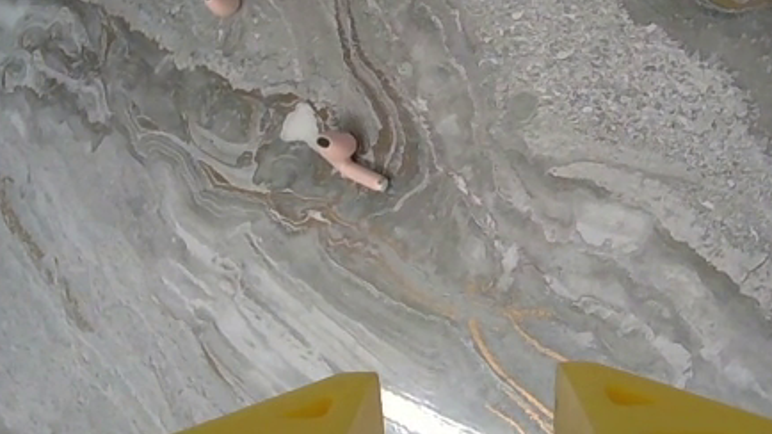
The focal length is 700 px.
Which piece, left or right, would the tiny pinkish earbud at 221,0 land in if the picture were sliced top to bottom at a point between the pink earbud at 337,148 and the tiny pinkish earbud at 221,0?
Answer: left
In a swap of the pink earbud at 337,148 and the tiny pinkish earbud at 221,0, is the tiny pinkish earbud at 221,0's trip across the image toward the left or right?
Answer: right
